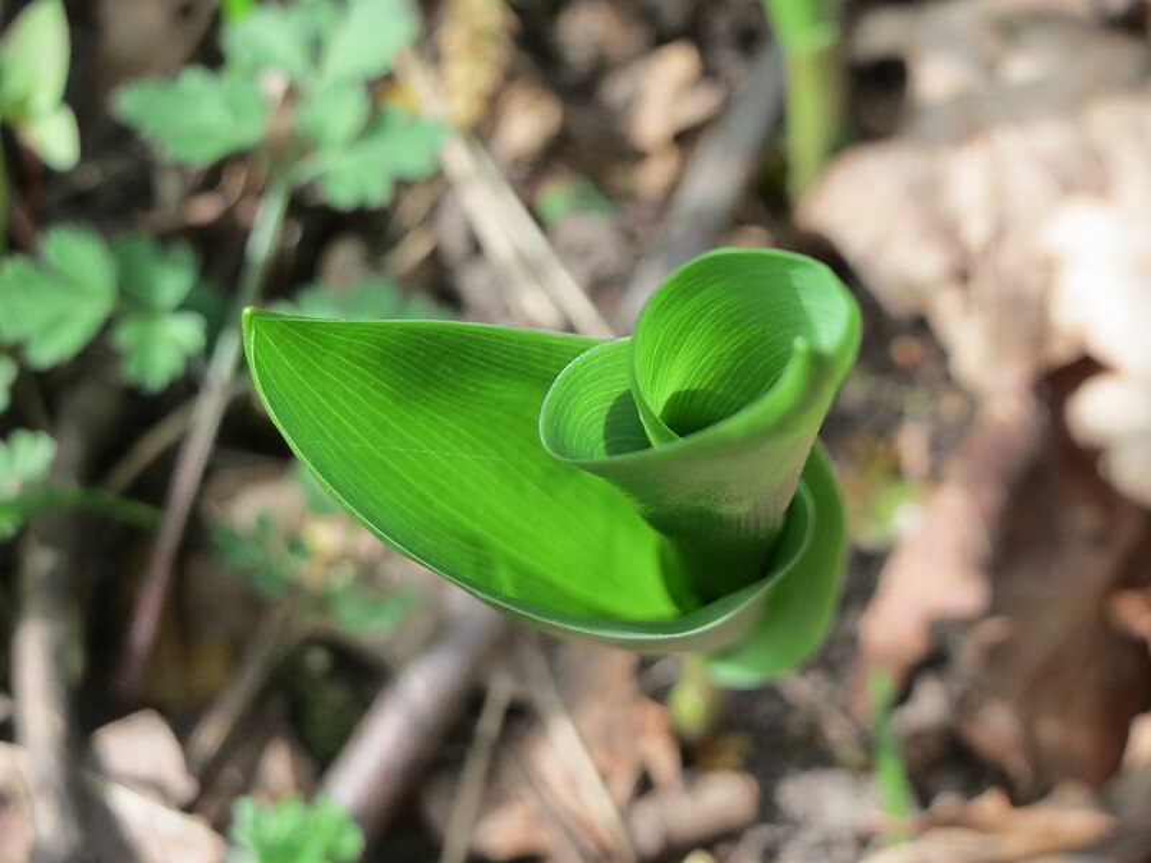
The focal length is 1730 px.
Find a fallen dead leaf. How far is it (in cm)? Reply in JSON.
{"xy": [144, 757], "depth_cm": 24.1}
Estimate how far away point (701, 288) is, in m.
0.159
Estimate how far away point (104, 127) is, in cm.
28.4
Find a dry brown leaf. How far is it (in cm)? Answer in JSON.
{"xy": [948, 544], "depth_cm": 25.5}
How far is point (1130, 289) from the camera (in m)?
0.258
